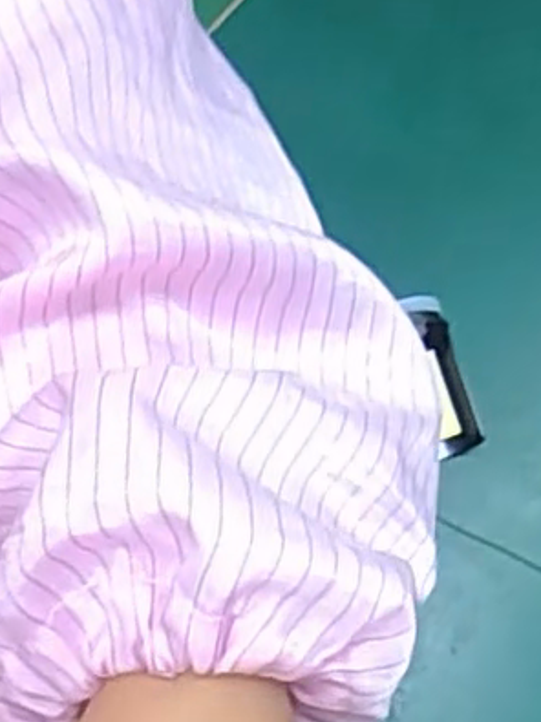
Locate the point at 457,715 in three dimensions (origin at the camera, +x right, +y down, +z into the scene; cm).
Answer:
(4.9, 9.2, 28.5)

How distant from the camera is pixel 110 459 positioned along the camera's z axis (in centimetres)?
19.2

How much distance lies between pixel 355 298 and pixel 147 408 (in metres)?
0.077

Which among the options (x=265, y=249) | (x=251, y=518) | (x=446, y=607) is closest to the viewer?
(x=251, y=518)

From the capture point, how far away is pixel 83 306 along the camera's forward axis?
0.801ft

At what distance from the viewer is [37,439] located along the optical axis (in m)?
0.215

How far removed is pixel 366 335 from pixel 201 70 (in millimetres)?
88

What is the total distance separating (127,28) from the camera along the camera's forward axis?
0.257 m

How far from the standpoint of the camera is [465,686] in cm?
28.7

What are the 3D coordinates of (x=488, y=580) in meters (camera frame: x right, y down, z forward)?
(0.059, 0.059, 0.292)

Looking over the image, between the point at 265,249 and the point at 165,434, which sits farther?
the point at 265,249

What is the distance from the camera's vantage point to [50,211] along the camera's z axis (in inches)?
9.11

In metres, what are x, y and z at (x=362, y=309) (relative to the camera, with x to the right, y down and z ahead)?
(0.022, -0.012, 0.259)

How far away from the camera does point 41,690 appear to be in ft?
0.676

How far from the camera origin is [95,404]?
19.7 cm

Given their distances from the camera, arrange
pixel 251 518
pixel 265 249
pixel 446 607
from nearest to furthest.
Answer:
pixel 251 518, pixel 265 249, pixel 446 607

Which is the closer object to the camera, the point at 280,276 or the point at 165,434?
the point at 165,434

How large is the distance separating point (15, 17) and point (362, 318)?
104mm

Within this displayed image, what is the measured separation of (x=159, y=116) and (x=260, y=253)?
4.4 centimetres

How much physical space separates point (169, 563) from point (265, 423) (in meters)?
0.040

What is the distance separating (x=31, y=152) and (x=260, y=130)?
0.307 ft

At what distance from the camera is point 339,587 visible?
18.9 centimetres
